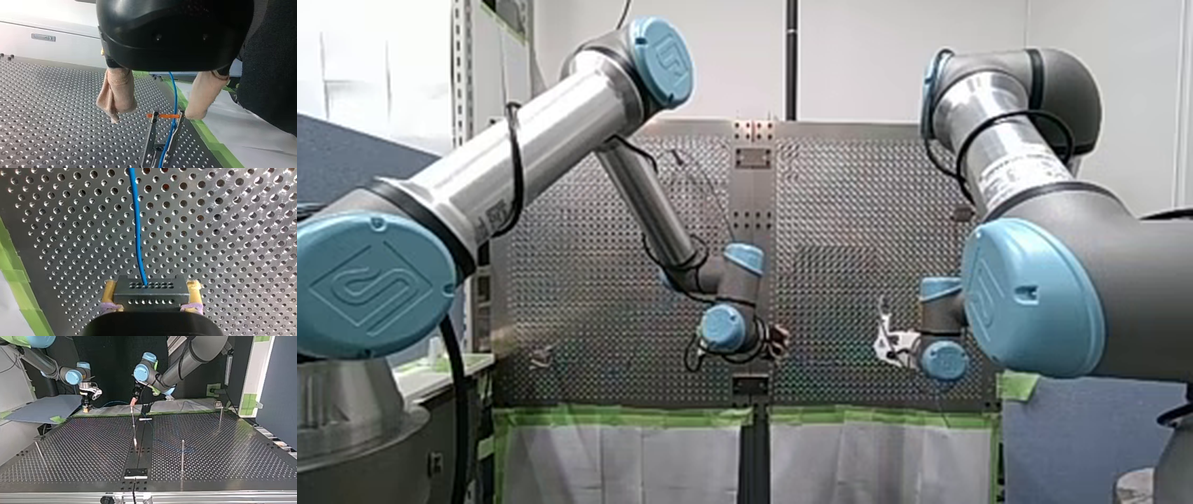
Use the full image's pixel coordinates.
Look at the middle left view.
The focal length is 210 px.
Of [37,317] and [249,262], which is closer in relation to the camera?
[249,262]

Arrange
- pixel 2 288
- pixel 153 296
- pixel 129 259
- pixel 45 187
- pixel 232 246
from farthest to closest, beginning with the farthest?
pixel 2 288 → pixel 129 259 → pixel 232 246 → pixel 45 187 → pixel 153 296

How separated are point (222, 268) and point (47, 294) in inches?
11.43

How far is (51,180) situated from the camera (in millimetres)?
249

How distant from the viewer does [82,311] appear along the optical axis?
37.9cm

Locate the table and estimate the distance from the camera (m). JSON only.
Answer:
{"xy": [227, 238], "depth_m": 0.270}

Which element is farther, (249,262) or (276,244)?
(249,262)

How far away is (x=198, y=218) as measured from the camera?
26.4 centimetres

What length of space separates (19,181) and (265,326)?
16.54 inches

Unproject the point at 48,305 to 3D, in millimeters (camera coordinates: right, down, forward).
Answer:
(-180, 85, 379)

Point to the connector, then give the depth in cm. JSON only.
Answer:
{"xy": [150, 294], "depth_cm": 11.0}

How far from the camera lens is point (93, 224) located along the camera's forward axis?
28.0cm

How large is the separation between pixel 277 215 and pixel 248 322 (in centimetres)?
19.1

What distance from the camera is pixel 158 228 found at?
273 mm

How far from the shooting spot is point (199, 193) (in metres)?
0.242

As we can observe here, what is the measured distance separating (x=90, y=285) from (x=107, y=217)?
0.414ft

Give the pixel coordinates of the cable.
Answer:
(137, 231)

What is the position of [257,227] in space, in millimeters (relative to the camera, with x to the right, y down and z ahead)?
(133, -37, 259)

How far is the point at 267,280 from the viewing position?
303 mm

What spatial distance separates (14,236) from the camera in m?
0.301
